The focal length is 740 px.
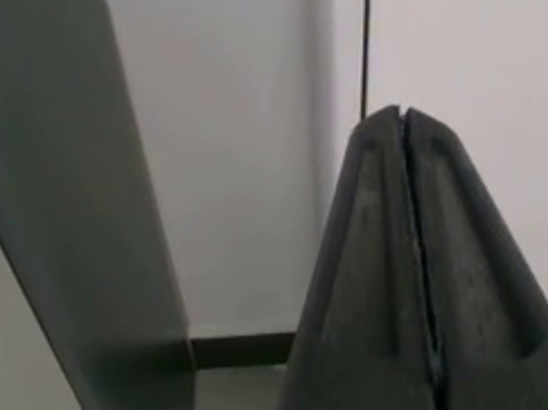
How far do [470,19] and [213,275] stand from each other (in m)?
0.543

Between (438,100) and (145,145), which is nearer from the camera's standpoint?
(438,100)

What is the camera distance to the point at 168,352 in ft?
2.393

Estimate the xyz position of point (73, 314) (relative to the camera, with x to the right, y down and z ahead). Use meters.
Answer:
(-0.118, 0.064, 0.455)

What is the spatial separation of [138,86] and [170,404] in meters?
0.316

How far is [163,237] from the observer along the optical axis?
726mm

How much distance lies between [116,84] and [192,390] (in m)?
0.422

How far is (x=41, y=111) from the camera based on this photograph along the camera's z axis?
0.403 meters

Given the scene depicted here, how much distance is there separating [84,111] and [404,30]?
0.277 metres

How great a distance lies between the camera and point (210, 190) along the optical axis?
0.679 m

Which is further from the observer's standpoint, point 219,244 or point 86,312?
point 219,244

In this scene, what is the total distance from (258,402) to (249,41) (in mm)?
452

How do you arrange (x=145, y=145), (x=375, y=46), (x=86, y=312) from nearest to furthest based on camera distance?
1. (x=375, y=46)
2. (x=86, y=312)
3. (x=145, y=145)

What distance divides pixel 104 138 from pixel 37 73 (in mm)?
137

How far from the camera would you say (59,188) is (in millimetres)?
432

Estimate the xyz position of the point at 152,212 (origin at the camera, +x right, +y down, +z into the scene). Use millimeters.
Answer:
(-108, 6, 679)

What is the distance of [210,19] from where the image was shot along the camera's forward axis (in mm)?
550

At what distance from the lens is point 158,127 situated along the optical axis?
626 mm

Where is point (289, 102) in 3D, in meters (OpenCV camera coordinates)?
(0.015, -0.086, 0.607)

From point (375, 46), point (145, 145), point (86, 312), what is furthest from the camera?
point (145, 145)

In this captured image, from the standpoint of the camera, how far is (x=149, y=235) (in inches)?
26.27

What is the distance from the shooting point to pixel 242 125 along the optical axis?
0.624 metres
